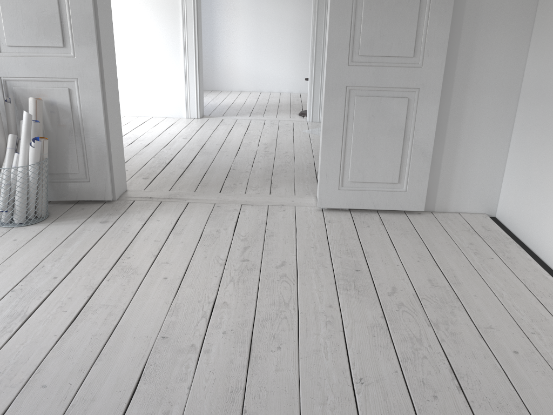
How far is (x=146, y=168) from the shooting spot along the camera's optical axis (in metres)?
3.80

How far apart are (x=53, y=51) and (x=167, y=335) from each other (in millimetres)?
1857

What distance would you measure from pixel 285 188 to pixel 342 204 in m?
0.57

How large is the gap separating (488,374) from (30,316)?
1.70m

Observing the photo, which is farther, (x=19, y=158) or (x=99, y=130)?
(x=99, y=130)

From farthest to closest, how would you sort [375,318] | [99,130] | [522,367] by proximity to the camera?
[99,130]
[375,318]
[522,367]

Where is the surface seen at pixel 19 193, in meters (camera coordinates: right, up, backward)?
(-1.41, 0.07, -2.63)

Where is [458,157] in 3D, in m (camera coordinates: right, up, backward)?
(1.11, 0.30, -2.94)

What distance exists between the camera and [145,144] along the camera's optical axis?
4561 millimetres

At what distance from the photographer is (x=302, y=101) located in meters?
7.58

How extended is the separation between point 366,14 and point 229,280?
161 cm

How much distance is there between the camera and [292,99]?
25.3ft

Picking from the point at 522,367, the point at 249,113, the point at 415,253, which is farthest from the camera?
the point at 249,113

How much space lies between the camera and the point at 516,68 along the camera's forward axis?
275 centimetres

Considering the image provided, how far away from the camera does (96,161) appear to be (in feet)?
9.65

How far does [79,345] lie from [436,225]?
2038 mm

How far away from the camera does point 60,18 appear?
2.65 m

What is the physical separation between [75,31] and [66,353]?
1.84 m

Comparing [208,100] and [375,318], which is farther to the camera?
[208,100]

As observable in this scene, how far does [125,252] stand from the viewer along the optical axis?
2.40 m

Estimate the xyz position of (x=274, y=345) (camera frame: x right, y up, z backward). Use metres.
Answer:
(-0.01, -0.50, -1.73)

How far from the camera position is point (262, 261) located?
2350 millimetres

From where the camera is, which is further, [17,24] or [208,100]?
[208,100]
